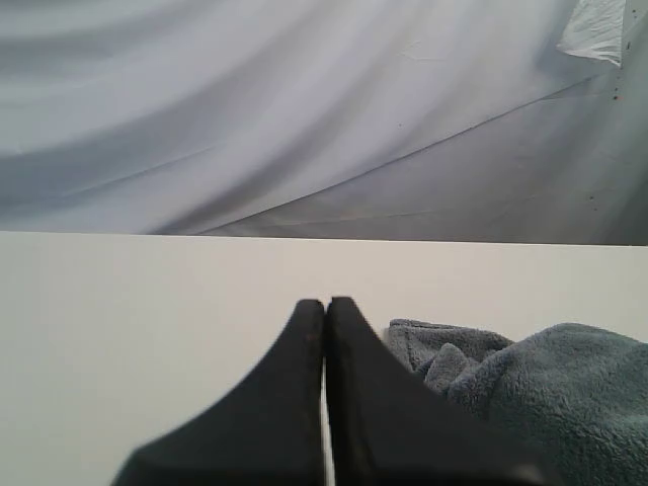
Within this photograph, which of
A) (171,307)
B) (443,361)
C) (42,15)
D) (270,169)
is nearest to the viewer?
(443,361)

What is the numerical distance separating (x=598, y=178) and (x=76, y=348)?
772 mm

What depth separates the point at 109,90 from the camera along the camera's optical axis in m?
0.660

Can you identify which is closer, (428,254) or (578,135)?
(428,254)

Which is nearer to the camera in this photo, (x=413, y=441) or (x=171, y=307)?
(x=413, y=441)

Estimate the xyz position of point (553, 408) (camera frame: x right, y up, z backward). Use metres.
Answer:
(0.088, -0.072, -0.192)

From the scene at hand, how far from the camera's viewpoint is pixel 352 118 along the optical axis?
0.708 m

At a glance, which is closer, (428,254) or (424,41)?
(428,254)

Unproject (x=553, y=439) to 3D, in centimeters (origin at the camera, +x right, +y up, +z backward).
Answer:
(8.6, -8.2, -18.8)

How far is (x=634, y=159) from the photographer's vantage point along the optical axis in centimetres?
77.9

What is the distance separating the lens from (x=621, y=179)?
0.796 meters

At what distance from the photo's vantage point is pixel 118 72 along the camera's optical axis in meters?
0.653

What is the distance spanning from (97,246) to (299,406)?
40.4 centimetres

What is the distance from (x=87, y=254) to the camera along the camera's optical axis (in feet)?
1.368

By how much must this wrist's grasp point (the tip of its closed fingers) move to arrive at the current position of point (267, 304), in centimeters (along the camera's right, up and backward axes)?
(-4.2, -3.0, -24.7)

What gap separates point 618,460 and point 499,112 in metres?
0.628

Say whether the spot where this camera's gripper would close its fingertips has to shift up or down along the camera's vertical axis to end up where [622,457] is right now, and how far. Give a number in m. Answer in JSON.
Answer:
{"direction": "down", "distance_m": 0.047}

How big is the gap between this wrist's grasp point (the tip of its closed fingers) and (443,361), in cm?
17.4

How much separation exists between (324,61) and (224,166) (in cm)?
20.8

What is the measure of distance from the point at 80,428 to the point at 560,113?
2.361ft

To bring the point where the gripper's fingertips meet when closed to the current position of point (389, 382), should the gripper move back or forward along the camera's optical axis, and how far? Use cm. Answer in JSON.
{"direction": "back", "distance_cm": 4.1}

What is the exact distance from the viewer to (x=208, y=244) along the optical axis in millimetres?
436

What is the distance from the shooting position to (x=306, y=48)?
653mm

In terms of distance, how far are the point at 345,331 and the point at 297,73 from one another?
2.008ft

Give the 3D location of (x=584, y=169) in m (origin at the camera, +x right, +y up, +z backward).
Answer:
(0.410, 0.080, -0.786)

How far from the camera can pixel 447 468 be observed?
0.171ft

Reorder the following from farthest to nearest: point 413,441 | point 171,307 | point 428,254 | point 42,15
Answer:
1. point 42,15
2. point 428,254
3. point 171,307
4. point 413,441
